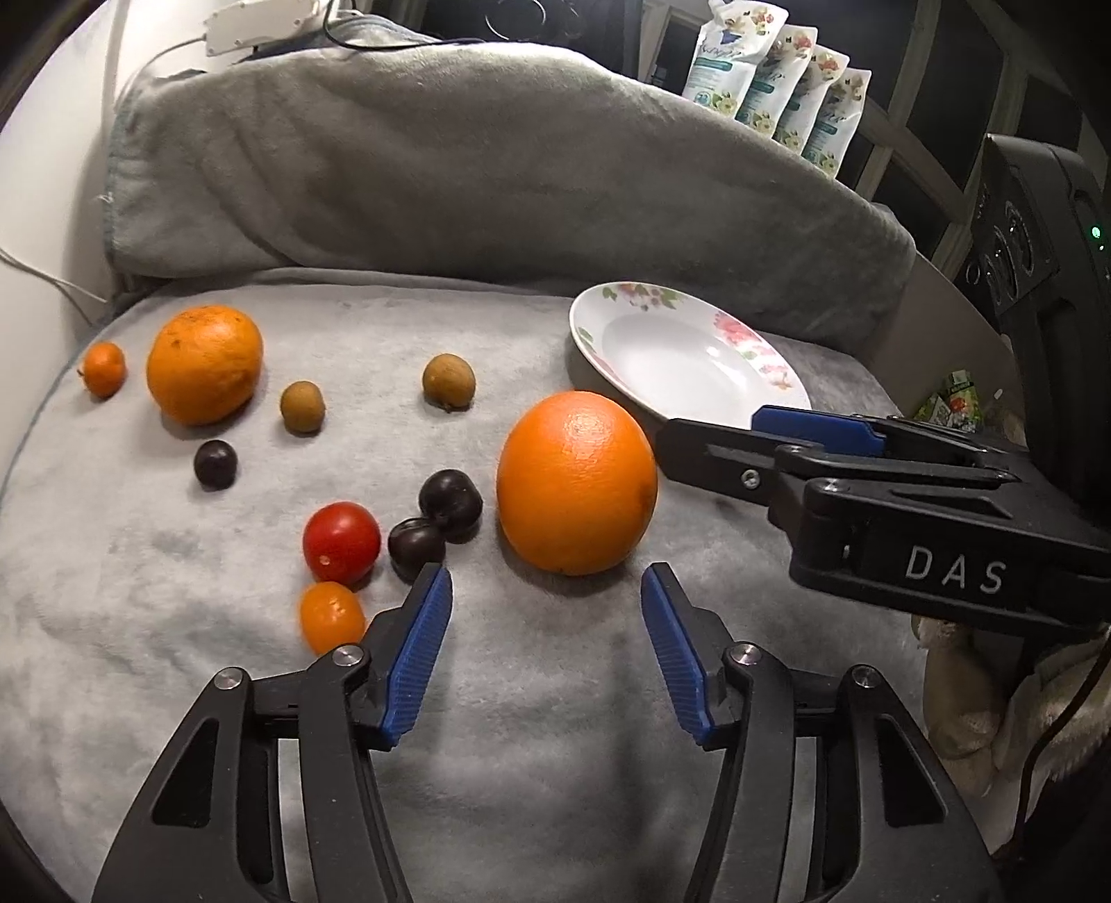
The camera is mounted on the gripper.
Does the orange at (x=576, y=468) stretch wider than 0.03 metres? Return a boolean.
True
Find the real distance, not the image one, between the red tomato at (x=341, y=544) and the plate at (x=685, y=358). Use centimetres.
Estimated: 26.2 centimetres.
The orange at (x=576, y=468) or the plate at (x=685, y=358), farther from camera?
Probably the plate.
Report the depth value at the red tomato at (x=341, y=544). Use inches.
Maybe 5.3 inches.
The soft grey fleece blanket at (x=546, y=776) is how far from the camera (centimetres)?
Somewhere near 11.4 centimetres.
